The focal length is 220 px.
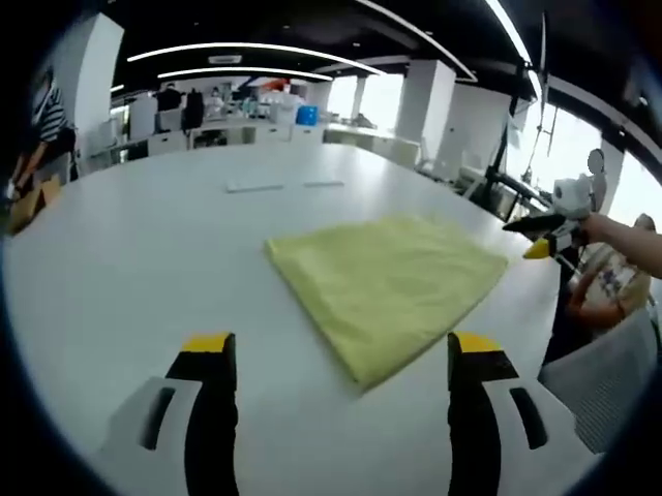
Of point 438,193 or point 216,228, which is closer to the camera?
point 216,228

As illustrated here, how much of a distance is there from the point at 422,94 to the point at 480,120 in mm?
1379

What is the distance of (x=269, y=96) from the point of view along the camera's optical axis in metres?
4.56

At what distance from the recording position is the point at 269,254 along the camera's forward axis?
27.3cm

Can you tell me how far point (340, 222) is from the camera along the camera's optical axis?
372 millimetres

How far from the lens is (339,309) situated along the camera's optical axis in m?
0.21

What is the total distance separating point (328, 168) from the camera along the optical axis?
2.185ft

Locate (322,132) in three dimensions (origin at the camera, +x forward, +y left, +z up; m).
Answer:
(2.356, 0.217, 1.312)

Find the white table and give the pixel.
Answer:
(124, 258)

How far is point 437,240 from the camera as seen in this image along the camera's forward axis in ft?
1.23

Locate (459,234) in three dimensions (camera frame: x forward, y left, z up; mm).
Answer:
(420, -254, 21)

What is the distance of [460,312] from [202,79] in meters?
6.52

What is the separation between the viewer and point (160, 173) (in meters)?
0.50

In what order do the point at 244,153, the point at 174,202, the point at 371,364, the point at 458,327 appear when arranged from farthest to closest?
the point at 244,153
the point at 174,202
the point at 458,327
the point at 371,364

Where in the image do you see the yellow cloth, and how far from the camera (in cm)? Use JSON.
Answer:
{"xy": [391, 282], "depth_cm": 26.2}

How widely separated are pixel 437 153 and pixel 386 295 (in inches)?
186.19

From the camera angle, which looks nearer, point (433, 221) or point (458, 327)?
point (458, 327)

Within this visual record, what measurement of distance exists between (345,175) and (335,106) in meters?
6.08

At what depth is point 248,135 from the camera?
88.47 inches
